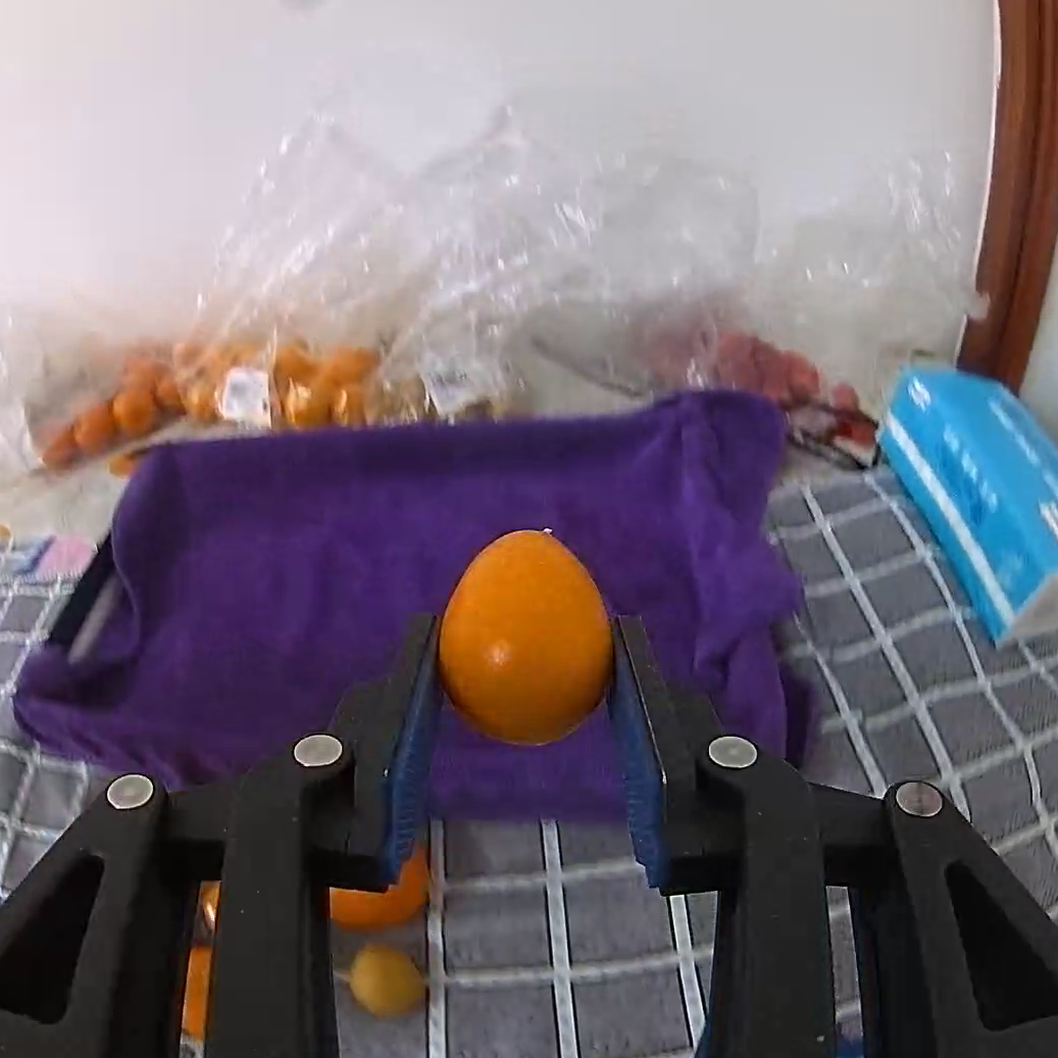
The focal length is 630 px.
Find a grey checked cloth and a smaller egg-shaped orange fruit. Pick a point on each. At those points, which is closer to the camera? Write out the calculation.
Grey checked cloth: pixel (526, 992), depth ≈ 15.2 cm
Smaller egg-shaped orange fruit: pixel (526, 655), depth ≈ 9.6 cm
Depths: 9.6 < 15.2
Closer to the camera: smaller egg-shaped orange fruit
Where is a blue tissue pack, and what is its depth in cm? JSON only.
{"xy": [1037, 554], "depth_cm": 20.4}
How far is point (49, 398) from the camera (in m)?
0.358
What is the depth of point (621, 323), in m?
0.350
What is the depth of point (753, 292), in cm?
41.0
